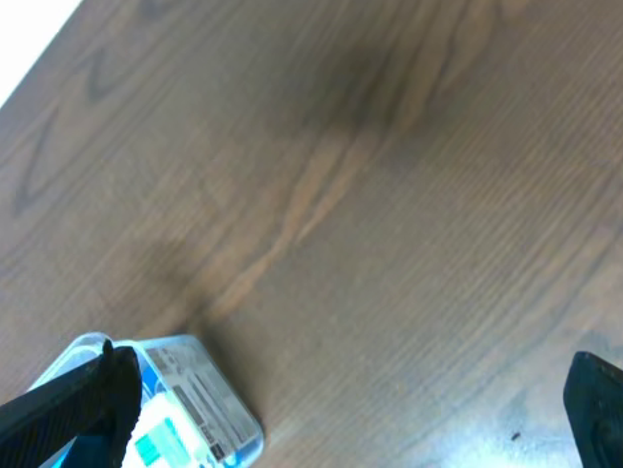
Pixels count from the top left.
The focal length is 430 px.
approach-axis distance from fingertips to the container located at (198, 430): 12.4 centimetres.
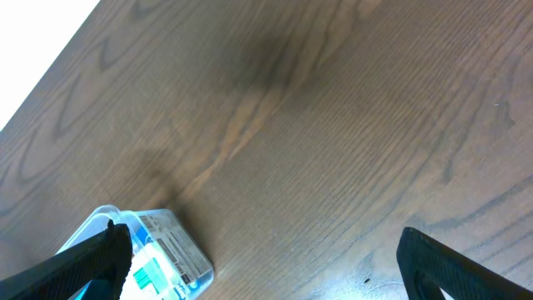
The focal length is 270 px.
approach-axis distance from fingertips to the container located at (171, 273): 12.2 centimetres.
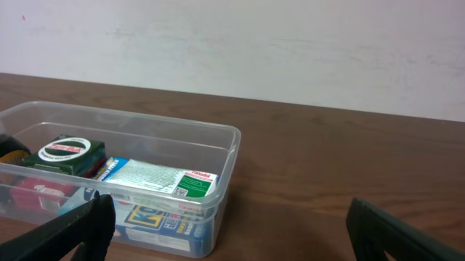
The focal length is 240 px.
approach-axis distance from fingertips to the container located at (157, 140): 22.0 centimetres.
